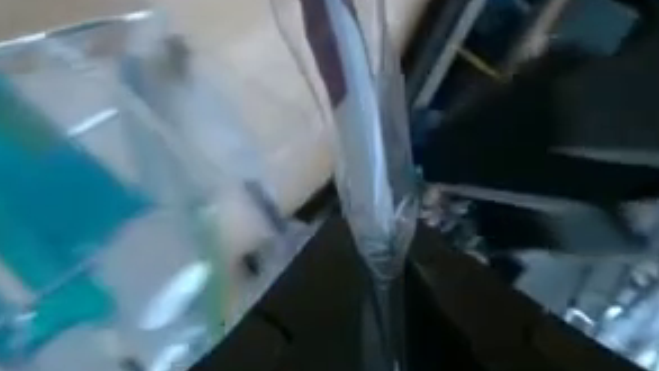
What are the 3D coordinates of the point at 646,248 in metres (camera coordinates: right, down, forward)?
(0.082, 0.016, 0.192)

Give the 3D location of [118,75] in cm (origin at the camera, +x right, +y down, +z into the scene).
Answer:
(-8.3, -4.3, 27.8)

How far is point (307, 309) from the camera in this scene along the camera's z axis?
0.075 m

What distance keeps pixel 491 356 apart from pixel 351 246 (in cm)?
3.0

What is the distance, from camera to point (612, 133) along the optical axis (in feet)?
0.415

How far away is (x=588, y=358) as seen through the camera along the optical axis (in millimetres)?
67

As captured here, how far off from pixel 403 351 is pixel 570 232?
0.114 meters

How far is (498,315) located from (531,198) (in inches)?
3.87

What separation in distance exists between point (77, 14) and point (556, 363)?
221mm

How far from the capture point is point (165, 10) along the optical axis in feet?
0.945

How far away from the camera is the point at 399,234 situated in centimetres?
9.7

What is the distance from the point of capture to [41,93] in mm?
235

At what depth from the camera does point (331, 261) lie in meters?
0.088

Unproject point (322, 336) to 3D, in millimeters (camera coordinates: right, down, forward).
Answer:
(-1, 14, 69)

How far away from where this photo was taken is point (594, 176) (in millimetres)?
176

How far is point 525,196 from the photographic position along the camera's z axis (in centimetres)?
16.5

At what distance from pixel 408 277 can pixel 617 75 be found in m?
0.065

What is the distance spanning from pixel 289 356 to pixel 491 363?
18 millimetres
